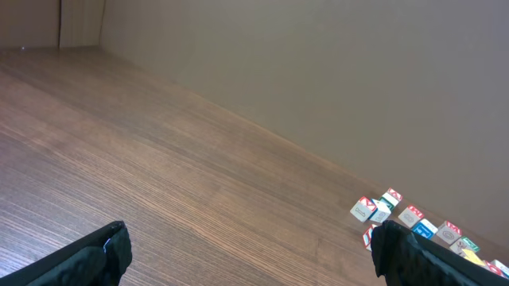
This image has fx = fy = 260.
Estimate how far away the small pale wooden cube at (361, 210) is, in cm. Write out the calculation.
Physical size ≈ 3.9 cm
Edges: (356, 217), (370, 201)
Size in the image = sqrt((370 - 356)^2 + (217 - 201)^2) = 21 px
Depth = focal length * physical size / size in the image = 260 * 3.9 / 21 = 48.3 cm
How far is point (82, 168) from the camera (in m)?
0.317
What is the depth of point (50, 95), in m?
0.408
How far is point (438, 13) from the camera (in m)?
0.469
